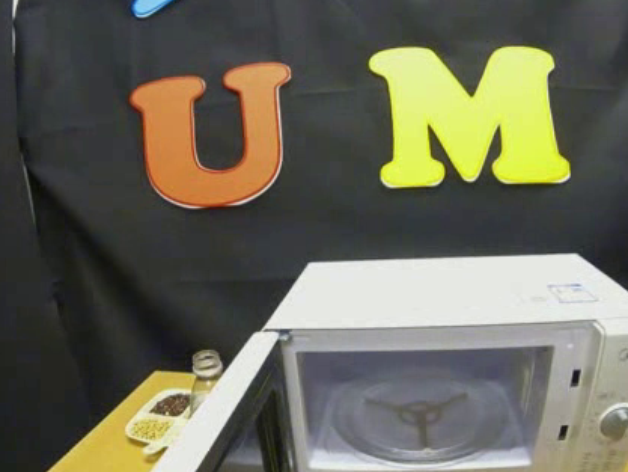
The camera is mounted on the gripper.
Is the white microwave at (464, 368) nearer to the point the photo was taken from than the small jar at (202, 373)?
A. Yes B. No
B.
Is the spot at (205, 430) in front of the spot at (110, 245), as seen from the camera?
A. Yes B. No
A.
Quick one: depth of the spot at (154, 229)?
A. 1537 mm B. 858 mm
B.
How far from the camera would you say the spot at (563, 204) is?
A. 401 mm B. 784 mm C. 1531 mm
B.
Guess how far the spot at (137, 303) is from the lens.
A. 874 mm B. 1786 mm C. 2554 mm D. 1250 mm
A.
